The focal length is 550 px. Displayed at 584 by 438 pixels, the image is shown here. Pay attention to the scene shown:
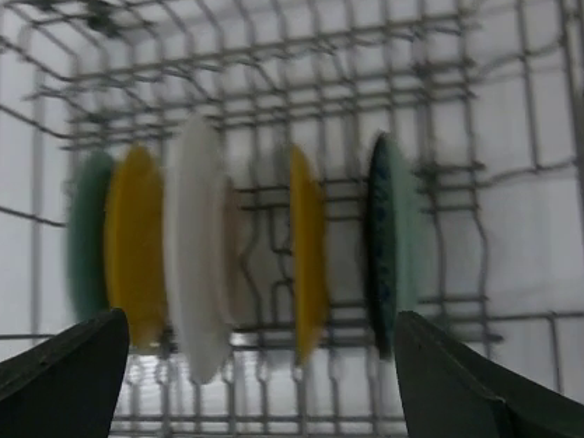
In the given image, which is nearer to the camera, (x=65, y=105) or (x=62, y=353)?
(x=62, y=353)

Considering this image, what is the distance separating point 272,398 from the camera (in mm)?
428

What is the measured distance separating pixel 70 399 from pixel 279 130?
1.230 feet

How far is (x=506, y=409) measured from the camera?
7.9cm

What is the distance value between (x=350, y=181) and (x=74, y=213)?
21.0 centimetres

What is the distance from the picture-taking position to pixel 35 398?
0.09 meters

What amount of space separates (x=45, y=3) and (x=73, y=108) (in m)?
0.09

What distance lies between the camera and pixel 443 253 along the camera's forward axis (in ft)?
1.37

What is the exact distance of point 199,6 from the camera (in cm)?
49.6

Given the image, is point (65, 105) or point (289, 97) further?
point (65, 105)

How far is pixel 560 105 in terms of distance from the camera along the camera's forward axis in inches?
16.45

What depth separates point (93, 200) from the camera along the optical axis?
34.8 centimetres

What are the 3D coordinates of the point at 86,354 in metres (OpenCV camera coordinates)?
(-0.044, 0.029, 0.115)

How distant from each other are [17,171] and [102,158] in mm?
196

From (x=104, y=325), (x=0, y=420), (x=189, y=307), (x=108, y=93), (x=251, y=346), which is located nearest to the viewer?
(x=0, y=420)

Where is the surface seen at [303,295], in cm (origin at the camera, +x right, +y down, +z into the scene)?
(0.6, 4.2, 29.8)

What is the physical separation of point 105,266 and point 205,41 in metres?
0.24

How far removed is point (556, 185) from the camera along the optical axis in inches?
16.10

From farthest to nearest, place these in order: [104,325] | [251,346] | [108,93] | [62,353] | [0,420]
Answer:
[108,93], [251,346], [104,325], [62,353], [0,420]

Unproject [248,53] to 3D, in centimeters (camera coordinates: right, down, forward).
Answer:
(-3.7, -14.0, 47.7)

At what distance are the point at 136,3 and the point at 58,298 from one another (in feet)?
0.87

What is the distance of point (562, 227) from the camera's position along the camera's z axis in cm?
40.3

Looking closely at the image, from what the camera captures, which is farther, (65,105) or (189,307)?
(65,105)
